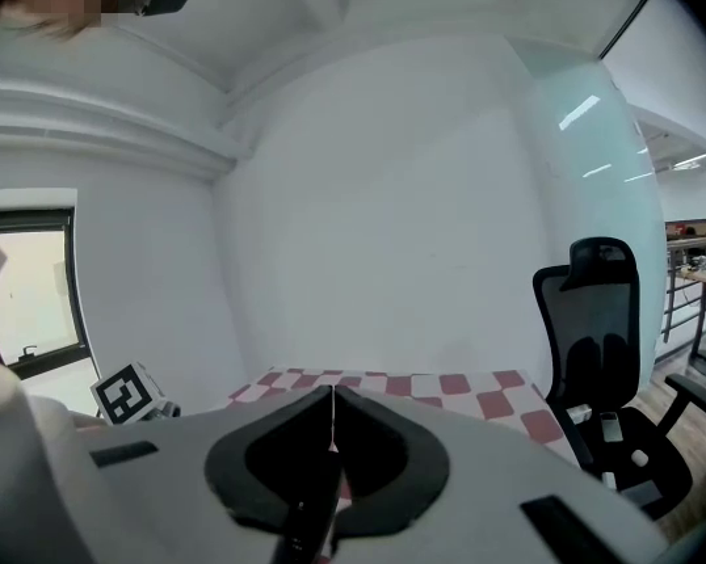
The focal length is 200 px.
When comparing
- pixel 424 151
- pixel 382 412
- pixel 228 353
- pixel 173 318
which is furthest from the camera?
pixel 228 353

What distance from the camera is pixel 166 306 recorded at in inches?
37.81

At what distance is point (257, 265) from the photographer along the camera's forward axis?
1.30 meters

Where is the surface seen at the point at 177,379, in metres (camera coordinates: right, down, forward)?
(-1.154, 0.653, 0.944)

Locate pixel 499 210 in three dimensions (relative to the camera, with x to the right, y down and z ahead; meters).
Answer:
(0.722, -0.351, 0.841)

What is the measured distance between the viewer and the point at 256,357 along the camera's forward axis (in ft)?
4.76

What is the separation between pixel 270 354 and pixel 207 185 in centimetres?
150.2

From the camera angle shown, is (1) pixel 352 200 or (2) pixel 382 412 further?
(1) pixel 352 200

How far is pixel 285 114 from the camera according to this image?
3.560 feet

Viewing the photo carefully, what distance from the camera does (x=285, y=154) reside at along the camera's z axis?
3.684 feet

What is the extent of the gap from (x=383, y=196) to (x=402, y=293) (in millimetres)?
519

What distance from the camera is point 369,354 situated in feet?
3.75

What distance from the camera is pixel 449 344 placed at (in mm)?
997

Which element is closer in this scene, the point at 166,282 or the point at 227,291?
the point at 166,282

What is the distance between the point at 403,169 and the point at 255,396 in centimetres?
115.8

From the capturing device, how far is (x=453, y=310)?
3.187 ft

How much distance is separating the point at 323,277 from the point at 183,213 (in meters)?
1.16

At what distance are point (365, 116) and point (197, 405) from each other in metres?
2.19

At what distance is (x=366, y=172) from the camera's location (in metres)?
1.00

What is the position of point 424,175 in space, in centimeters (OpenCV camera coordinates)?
(36.8, -54.0, 92.1)

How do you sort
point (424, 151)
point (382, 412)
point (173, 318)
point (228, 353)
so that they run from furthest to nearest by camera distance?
point (228, 353) → point (173, 318) → point (424, 151) → point (382, 412)

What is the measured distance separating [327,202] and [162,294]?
120.7 cm
